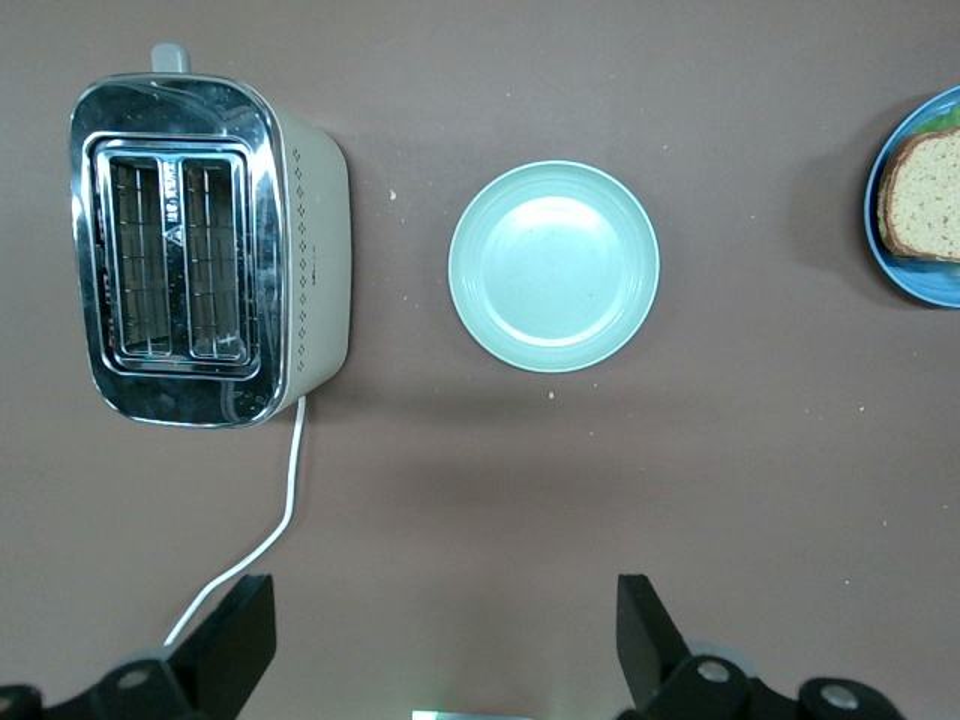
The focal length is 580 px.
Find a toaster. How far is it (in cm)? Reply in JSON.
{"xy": [212, 198], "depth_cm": 42.9}
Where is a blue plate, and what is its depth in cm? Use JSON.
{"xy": [932, 281], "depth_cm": 54.4}
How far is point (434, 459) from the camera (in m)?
0.618
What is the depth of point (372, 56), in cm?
54.5
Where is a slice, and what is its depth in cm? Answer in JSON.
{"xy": [918, 198], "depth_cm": 49.7}
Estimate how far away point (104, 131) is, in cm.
38.9
